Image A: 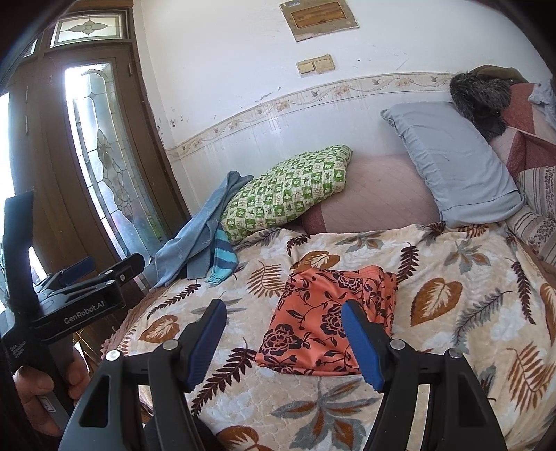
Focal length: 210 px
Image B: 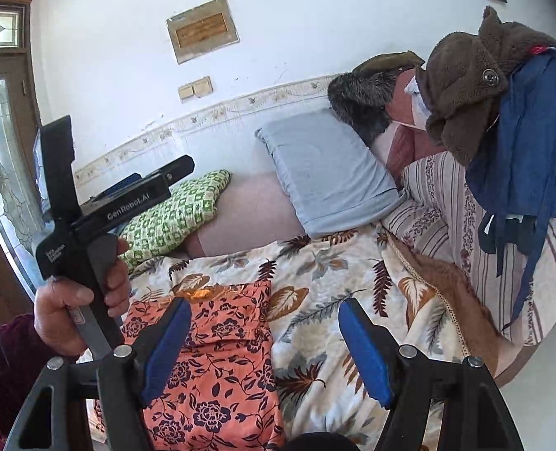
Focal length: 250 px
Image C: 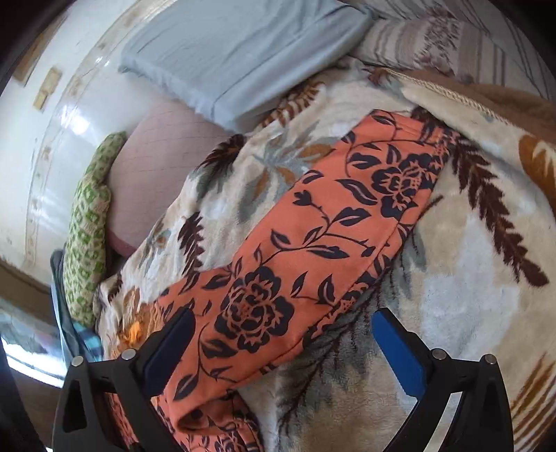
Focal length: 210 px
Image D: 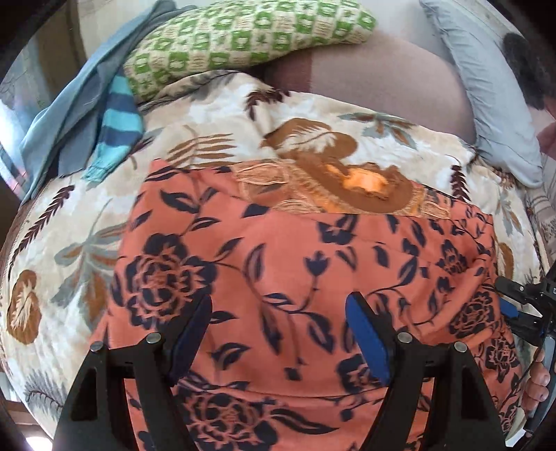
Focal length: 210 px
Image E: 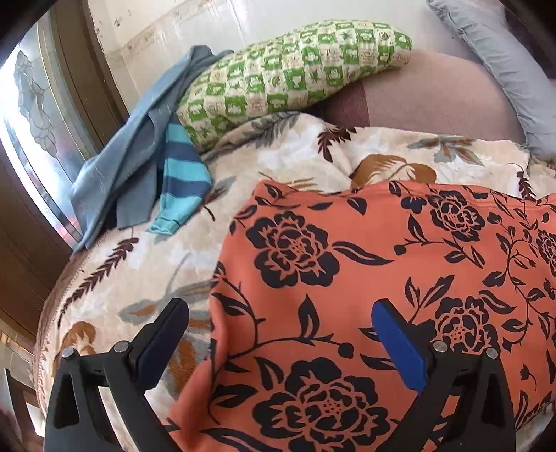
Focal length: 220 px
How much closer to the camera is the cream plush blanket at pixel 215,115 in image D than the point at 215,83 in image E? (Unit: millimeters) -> 53
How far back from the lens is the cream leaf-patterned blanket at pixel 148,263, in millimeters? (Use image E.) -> 251
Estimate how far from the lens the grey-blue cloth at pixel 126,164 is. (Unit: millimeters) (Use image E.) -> 316
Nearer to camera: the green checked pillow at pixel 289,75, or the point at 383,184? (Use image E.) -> point at 383,184
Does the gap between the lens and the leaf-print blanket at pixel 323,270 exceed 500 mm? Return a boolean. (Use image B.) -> True
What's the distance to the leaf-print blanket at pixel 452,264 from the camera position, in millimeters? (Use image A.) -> 433
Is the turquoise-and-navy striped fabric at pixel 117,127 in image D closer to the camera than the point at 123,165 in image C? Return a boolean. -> True
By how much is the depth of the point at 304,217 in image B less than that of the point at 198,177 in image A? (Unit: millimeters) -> 465
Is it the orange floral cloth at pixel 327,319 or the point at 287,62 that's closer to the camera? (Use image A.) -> orange floral cloth at pixel 327,319
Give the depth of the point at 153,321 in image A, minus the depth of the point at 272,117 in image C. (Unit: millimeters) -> 259
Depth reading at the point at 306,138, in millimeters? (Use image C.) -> 255
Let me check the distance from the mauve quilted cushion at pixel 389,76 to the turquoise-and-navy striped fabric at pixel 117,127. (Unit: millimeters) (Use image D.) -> 555
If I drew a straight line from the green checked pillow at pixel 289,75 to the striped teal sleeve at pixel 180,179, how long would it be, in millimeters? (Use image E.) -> 267
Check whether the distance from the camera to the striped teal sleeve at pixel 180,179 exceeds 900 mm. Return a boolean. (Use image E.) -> False
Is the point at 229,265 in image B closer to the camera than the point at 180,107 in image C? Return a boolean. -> False
